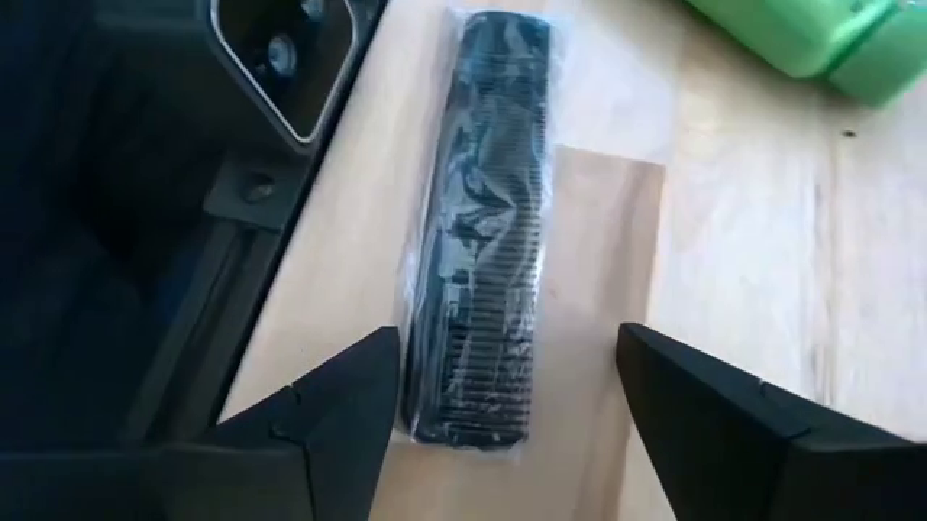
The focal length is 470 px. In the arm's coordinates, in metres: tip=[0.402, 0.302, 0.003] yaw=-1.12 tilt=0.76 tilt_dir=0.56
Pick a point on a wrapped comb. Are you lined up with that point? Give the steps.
Wrapped comb: at (478, 230)
Where the gripper would land if lowered straight down: (518, 345)
Offset right in the picture ≈ -0.009 m
Offset up in the picture ≈ 0.031 m
Picture right, in the arm's axes = (cos(yaw), sin(yaw)) = (cos(-1.12), sin(-1.12)) = (0.436, -0.900)
Picture up, in the arm's axes = (-sin(yaw), cos(yaw)) = (0.900, 0.436)
Move = offset right × picture right + offset up × picture up = -0.009 × (0.436, -0.900) + 0.031 × (0.900, 0.436) = (0.024, 0.022) m
New position = tip + move = (0.402, 0.302) + (0.024, 0.022) = (0.426, 0.324) m
Distance to move = √(0.024² + 0.022²) = 0.033 m
Lined up (within 0.02 m)? 0.033 ≥ 0.02, so no
